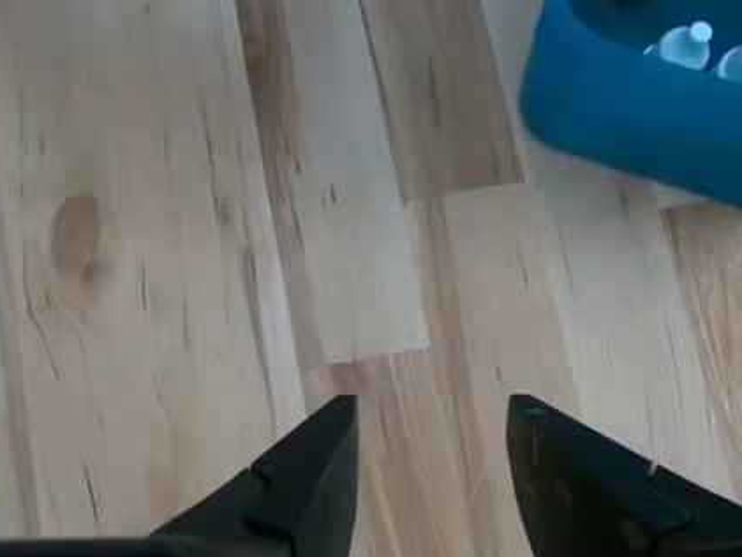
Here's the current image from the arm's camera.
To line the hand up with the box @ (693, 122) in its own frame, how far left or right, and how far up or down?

Right: 2.9 in; up: 2.0 in.

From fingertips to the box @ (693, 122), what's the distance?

4.5 in.

